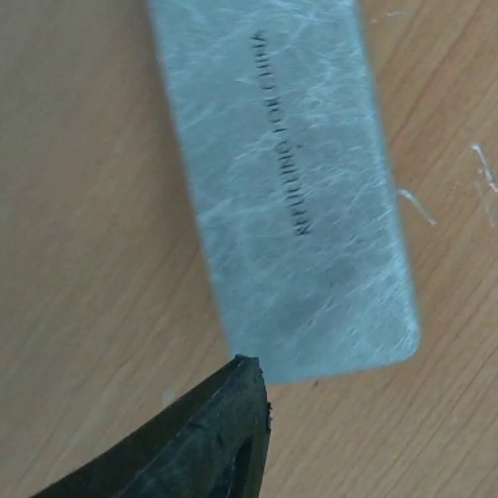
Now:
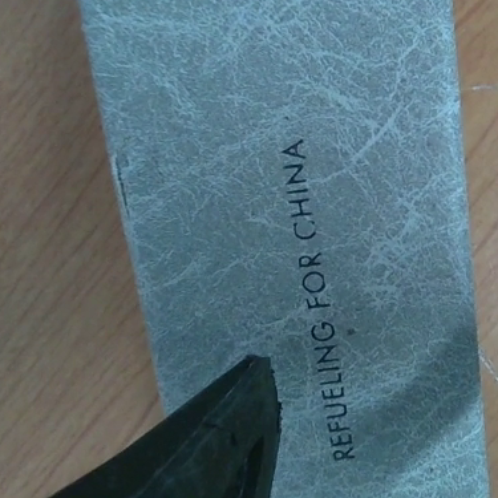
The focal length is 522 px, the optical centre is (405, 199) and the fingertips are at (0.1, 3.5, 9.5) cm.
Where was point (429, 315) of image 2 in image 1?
[347, 131]
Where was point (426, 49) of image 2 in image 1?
out of view
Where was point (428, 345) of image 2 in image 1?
[349, 152]
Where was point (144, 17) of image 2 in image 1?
out of view
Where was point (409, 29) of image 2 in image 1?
out of view
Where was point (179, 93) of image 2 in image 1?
[194, 11]
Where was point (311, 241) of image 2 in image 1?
[272, 90]
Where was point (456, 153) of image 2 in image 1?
[352, 28]
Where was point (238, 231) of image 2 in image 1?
[230, 87]
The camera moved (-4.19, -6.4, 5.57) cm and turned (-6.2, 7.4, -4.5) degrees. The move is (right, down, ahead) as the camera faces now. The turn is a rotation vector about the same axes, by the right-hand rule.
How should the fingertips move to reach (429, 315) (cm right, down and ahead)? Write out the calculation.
Match in image 1: (347, 131)
Lens distortion: small
With the camera's turn undone = (347, 131) rotated by (6.2, -7.4, 4.5) degrees = (283, 63)
Disparity in y = 63 − 315 = -252 px
Pixels from centre = 63 − 199 = -136 px
Depth = (focal length × move down − pixels from centre × move ahead) / disparity = (522 × (-6.4) − (-136) × 5.57) / (-252) = (-3340.8 − (-757.52)) / (-252) = -2583.28 / (-252) = 10.3 cm
Right of the camera = (x − centre x) × depth / focal length = (429 − 405) × 10.3 / 522 = 0.5 cm
Down from the camera = (y − centre y) × depth / focal length = (315 − 199) × 10.3 / 522 = 2.3 cm
From the fingertips = (right, down, depth) − fingertips = (0.5, 2.3, 10.3) − (0.1, 3.5, 9.5) = (0.4, -1.2, 0.8) cm
Between the fingers? maybe
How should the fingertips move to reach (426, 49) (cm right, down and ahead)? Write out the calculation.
Match in image 1: out of view, so can't triangulate
Depth ≈ 9.3 cm
Right of the camera = (x − centre x) × depth / focal length = (426 − 405) × 9.3 / 522 = 0.4 cm
Down from the camera = (y − centre y) × depth / focal length = (49 − 199) × 9.3 / 522 = -2.7 cm
From the fingertips = (right, down, depth) − fingertips = (0.4, -2.7, 9.3) − (0.1, 3.5, 9.5) = (0.3, -6.2, -0.2) cm
Between the fingers? no
